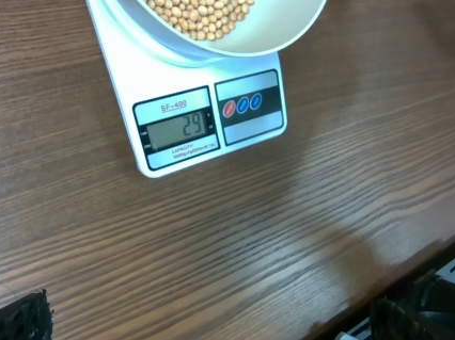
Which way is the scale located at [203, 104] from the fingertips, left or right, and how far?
left: 1.3cm
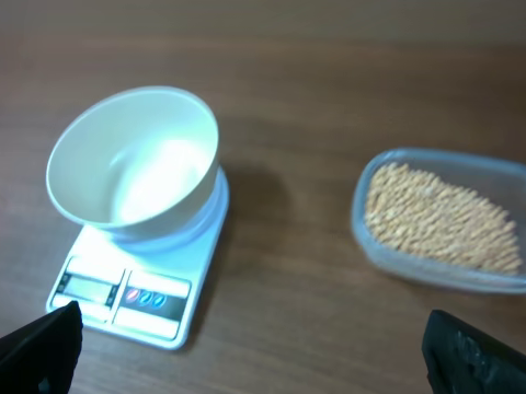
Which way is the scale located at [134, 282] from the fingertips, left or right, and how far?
left: 11.9cm
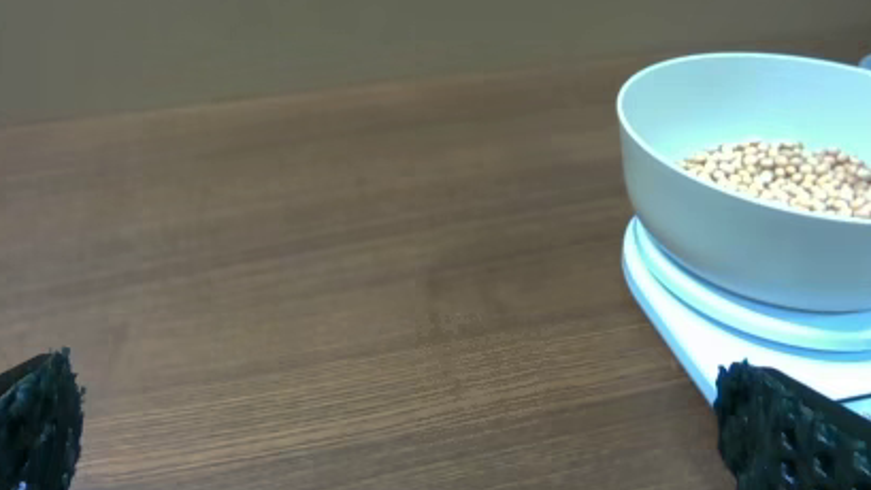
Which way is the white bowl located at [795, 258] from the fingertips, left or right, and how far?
right: 14.8cm
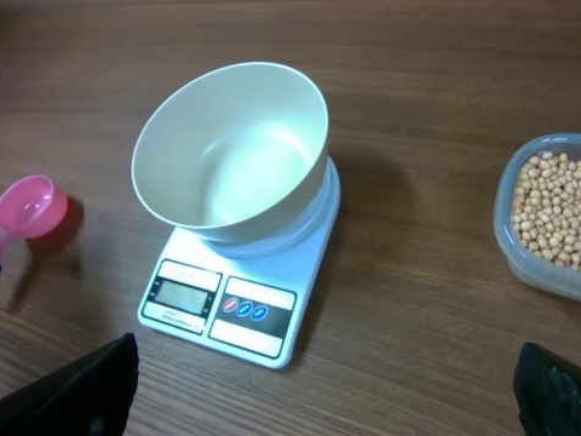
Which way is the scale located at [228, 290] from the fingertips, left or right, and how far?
left: 8.8cm
